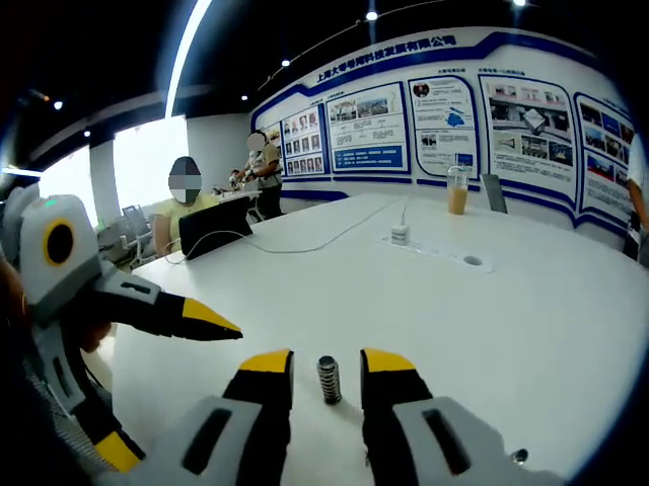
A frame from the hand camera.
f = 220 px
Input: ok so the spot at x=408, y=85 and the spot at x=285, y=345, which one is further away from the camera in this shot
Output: The spot at x=408, y=85
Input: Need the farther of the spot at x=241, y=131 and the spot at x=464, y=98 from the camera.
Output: The spot at x=241, y=131
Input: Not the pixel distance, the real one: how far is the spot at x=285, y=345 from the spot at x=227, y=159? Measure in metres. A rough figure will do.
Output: ~4.8 m
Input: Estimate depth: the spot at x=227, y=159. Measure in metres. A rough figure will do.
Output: ~4.0 m
